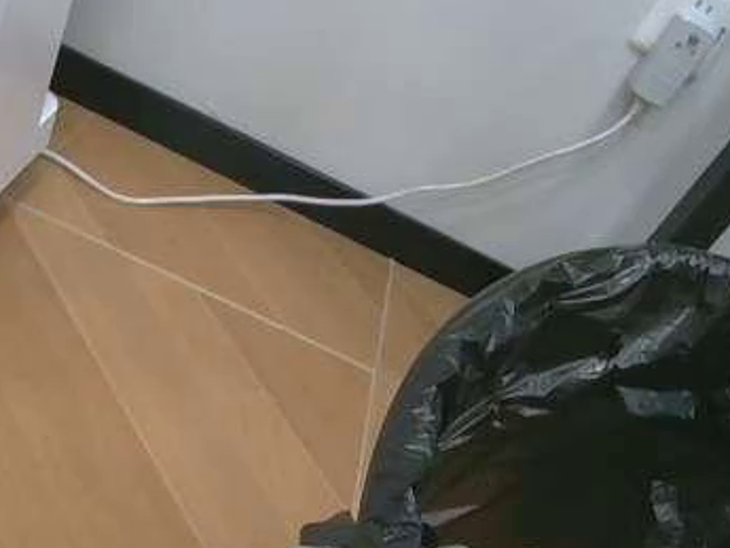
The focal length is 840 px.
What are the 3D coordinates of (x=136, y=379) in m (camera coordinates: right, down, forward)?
(-0.193, 0.090, 0.692)

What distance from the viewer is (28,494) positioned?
0.559 m

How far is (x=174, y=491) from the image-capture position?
619 millimetres

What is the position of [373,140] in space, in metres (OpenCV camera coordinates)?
(0.009, -0.151, 0.979)

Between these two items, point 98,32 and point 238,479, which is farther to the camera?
point 98,32

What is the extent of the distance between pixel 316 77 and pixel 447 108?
15.0cm

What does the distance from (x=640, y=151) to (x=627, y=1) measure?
163 mm

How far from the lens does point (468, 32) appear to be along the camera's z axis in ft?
2.987

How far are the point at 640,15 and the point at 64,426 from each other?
68.5cm

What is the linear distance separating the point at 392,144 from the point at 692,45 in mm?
325

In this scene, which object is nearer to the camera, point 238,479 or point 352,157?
point 238,479

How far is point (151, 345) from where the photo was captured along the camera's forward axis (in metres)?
0.733

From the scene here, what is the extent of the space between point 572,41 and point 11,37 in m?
0.568

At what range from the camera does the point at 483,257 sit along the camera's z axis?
1.036 m

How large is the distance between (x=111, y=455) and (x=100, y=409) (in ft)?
0.154

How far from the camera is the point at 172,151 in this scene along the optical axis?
3.267ft

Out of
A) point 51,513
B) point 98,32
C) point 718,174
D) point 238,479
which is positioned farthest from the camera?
point 98,32

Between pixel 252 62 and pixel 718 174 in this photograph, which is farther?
pixel 252 62

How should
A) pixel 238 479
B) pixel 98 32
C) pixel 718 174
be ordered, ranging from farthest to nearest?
1. pixel 98 32
2. pixel 718 174
3. pixel 238 479

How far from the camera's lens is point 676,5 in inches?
34.27

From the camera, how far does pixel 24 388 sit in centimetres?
62.9

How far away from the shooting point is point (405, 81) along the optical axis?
94.3 cm

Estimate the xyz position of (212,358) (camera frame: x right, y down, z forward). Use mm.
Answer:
(-139, 78, 756)
